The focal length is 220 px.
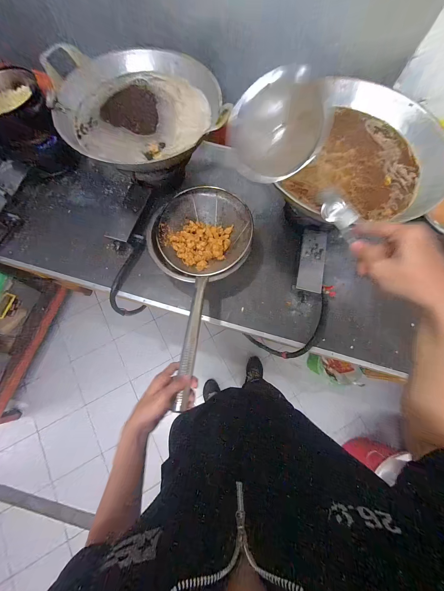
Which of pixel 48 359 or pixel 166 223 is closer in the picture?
pixel 166 223

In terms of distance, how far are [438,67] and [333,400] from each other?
145.4 centimetres

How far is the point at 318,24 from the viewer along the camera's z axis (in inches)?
29.48

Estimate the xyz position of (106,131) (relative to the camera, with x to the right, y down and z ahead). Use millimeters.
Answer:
(-367, -521, 698)

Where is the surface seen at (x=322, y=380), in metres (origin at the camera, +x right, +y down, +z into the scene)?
(0.580, 0.491, 1.262)

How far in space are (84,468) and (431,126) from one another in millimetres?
2304

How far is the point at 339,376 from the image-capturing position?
3.958 feet

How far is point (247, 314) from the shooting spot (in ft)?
2.636

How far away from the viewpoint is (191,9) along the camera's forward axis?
758 millimetres

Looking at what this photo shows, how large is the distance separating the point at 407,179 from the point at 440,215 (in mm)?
478

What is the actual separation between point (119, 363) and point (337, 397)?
1.412m

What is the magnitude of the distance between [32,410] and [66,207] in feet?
4.262

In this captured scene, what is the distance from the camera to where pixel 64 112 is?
2.204 ft

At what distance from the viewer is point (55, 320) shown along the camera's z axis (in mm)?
1440

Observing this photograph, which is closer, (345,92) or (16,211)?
(345,92)

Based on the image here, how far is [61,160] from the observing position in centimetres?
89.4

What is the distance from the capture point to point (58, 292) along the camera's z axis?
4.666 feet

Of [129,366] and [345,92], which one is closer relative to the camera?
[345,92]

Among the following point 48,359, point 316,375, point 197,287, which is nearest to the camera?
point 197,287

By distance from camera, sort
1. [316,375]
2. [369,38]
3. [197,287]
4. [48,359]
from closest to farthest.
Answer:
[197,287]
[369,38]
[316,375]
[48,359]

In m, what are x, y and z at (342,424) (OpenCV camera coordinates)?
(0.657, 0.706, 1.197)

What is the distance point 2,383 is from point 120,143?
1.428 meters

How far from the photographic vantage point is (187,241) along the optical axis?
74.0 centimetres
